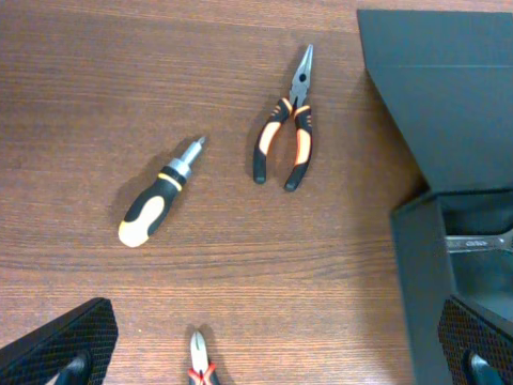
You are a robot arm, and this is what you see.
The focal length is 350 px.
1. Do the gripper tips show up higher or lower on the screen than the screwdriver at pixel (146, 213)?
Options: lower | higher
lower
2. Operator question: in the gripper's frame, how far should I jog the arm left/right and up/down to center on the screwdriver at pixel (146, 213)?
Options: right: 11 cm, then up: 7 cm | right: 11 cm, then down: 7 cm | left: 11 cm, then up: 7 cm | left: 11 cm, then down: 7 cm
left: 11 cm, then down: 7 cm
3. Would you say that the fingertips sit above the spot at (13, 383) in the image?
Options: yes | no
yes
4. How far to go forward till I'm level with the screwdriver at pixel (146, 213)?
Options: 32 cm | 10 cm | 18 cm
18 cm
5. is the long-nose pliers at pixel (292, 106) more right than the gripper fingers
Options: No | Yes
Yes
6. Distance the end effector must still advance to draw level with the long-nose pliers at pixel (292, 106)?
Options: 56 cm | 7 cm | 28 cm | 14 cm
28 cm
